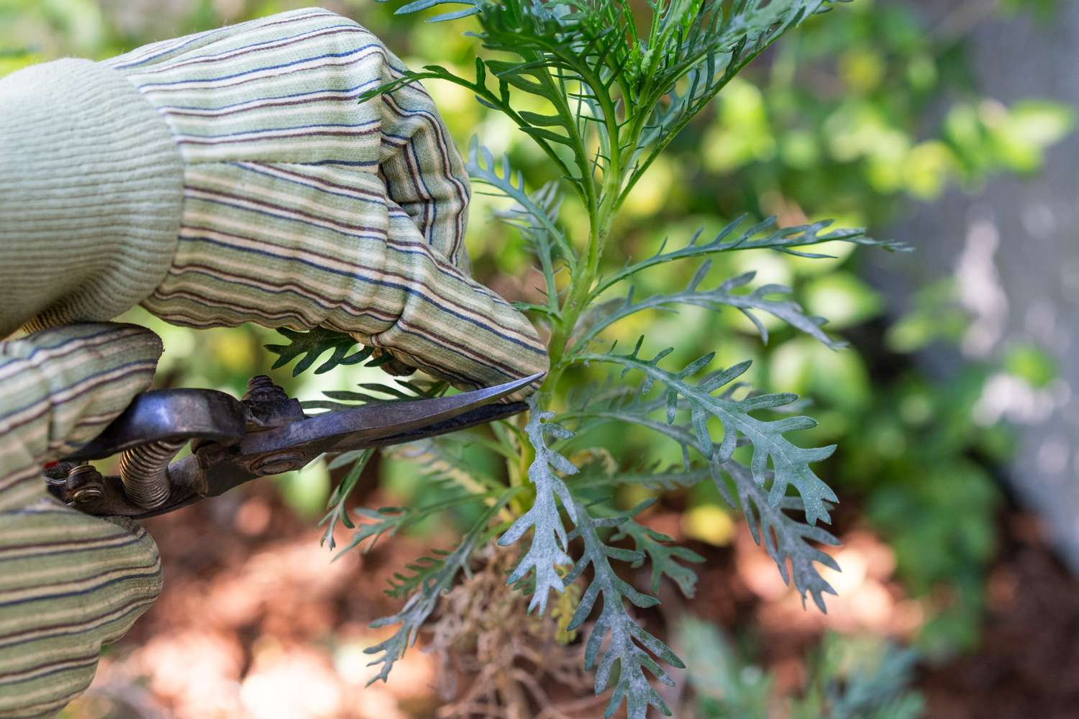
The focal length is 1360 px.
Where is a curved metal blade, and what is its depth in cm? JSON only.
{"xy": [385, 421], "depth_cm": 42.6}
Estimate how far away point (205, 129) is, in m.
0.383
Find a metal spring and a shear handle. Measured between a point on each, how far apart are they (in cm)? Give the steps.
Metal spring: pixel (148, 472), depth ≈ 41.2 cm
Shear handle: pixel (170, 421), depth ≈ 39.0 cm
Difference in the image plane ≈ 2.1 cm
Depth difference = 41.2 - 39.0 = 2.2 cm
Total distance = sqrt(difference in the image plane^2 + depth difference^2) = sqrt(2.1^2 + 2.2^2) = 3.0 cm
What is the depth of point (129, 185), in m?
0.372
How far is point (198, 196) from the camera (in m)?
0.378
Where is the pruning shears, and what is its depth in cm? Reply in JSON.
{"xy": [243, 442], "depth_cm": 41.8}
